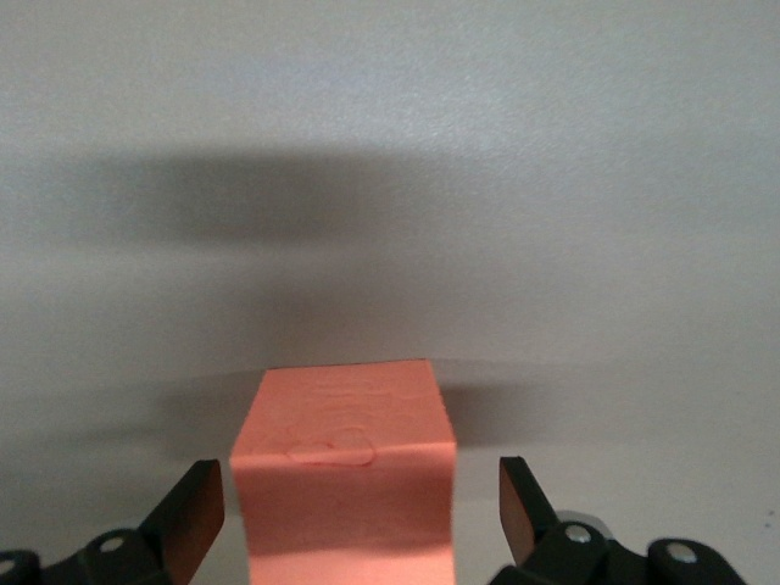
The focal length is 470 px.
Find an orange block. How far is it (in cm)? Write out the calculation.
Position in the image: (343, 460)
Opposite edges: (233, 472), (452, 472)
Span in pixels = 452 - 233 = 219 px
Actual span ~ 5.9 cm
Distance from the camera = focal length * actual span / span in pixels = 470 * 5.9 / 219 = 12.7 cm
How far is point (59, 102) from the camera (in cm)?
15.0
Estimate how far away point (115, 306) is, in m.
0.167
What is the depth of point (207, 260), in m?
0.166
